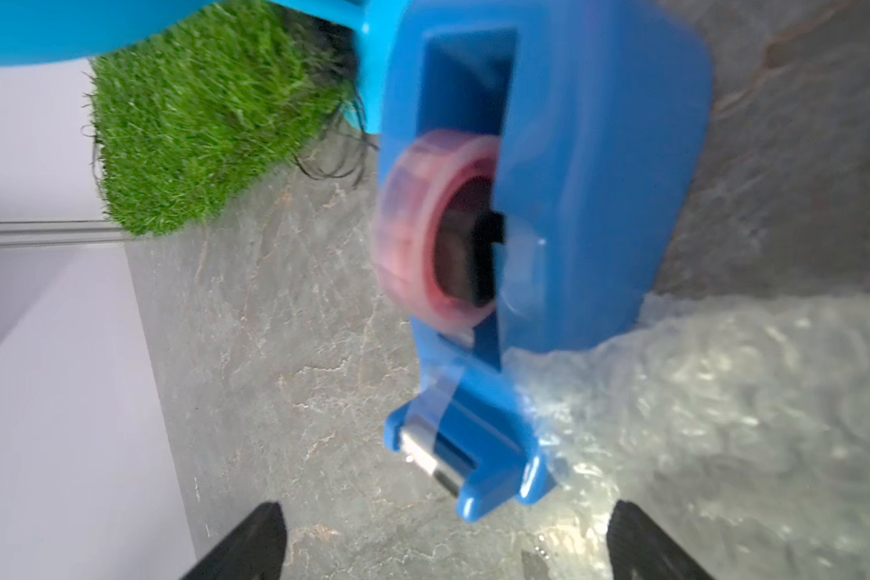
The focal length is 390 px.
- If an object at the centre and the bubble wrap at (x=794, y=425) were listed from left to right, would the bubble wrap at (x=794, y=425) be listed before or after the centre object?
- after
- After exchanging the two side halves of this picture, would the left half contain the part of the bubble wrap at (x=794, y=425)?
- yes
